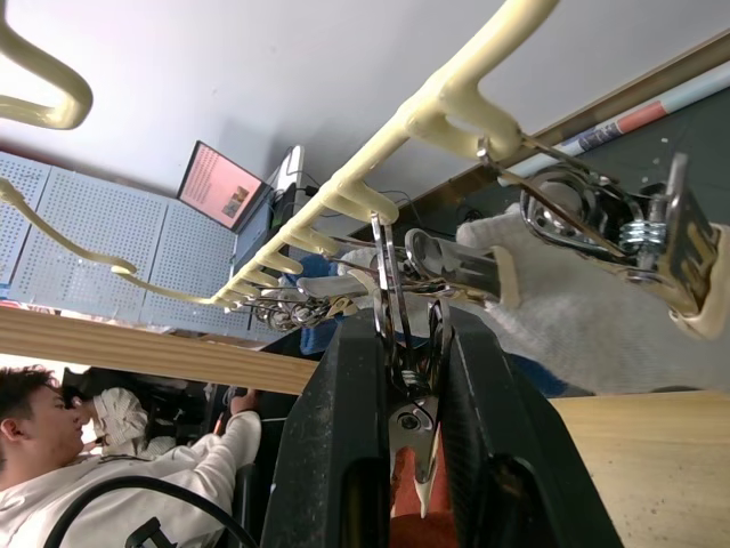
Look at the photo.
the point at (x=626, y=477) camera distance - 28.1 cm
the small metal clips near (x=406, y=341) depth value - 9.0 cm
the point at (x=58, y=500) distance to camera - 83.3 cm
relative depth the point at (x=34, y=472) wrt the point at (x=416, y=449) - 79.9 cm
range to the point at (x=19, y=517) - 81.1 cm
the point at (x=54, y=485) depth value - 87.4 cm
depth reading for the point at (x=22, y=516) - 81.3 cm
